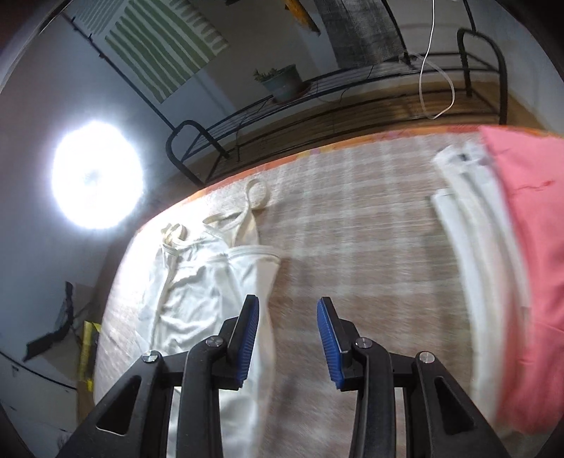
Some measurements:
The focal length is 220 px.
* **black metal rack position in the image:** 353,85
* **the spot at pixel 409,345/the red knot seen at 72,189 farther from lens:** Not in frame
